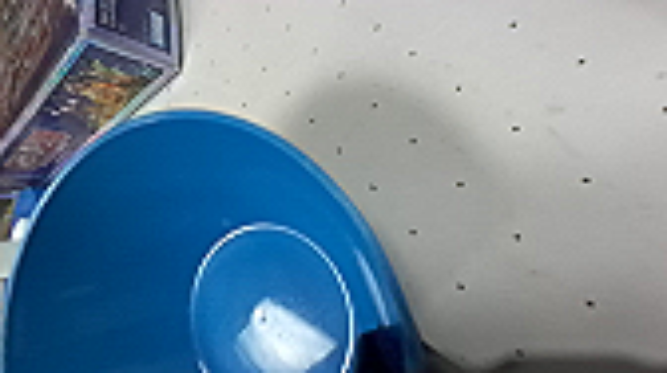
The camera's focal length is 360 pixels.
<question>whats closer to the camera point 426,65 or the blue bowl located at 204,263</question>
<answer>point 426,65</answer>
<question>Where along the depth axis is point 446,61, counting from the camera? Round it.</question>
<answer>around 13 centimetres</answer>
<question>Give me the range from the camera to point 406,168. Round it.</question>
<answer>around 14 centimetres</answer>
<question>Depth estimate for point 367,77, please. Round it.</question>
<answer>around 15 centimetres</answer>
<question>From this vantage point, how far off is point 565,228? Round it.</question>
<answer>around 11 centimetres</answer>
